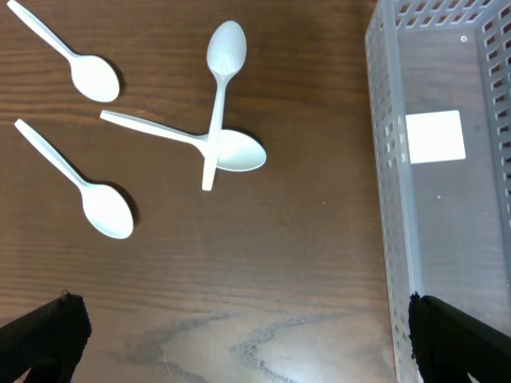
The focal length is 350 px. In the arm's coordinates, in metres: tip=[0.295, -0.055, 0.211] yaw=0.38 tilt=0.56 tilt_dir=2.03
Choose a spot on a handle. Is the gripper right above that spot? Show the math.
Handle: at (42, 145)
Going straight down, the gripper lands at: (254, 254)
Offset right in the picture ≈ -0.209 m
Offset up in the picture ≈ 0.103 m
Picture right, in the arm's axes = (cos(yaw), sin(yaw)) = (cos(0.38), sin(0.38)) = (0.929, 0.371)
Picture up, in the arm's axes = (-sin(yaw), cos(yaw)) = (-0.371, 0.929)
Move = offset right × picture right + offset up × picture up = -0.209 × (0.929, 0.371) + 0.103 × (-0.371, 0.929) = (-0.232, 0.018) m
Target = tip + move = (0.295, -0.055) + (-0.232, 0.018) = (0.063, -0.037) m
Length of the move = √((-0.232)² + 0.018²) = 0.233 m
Lined up (within 0.02 m)? 0.233 ≥ 0.02, so no
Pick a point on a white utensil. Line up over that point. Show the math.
White utensil: at (105, 206)
Going straight down, the gripper lands at: (254, 254)
Offset right in the picture ≈ -0.137 m
Offset up in the picture ≈ 0.042 m
Picture right, in the arm's axes = (cos(yaw), sin(yaw)) = (cos(0.38), sin(0.38)) = (0.929, 0.371)
Picture up, in the arm's axes = (-sin(yaw), cos(yaw)) = (-0.371, 0.929)
Move = offset right × picture right + offset up × picture up = -0.137 × (0.929, 0.371) + 0.042 × (-0.371, 0.929) = (-0.143, -0.012) m
Target = tip + move = (0.295, -0.055) + (-0.143, -0.012) = (0.152, -0.067) m
Length of the move = √((-0.143)² + (-0.012)²) = 0.144 m
Already lined up (within 0.02 m)? 0.144 ≥ 0.02, so no
